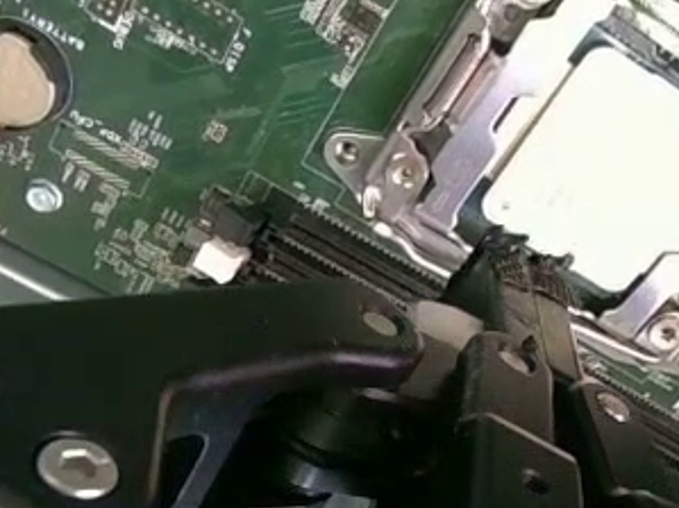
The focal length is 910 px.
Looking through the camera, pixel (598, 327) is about 0.201 meters away.
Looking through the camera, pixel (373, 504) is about 0.111 meters away.
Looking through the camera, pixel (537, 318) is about 0.137 meters away.
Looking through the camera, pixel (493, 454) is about 0.091 meters away.
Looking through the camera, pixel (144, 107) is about 0.198 meters away.
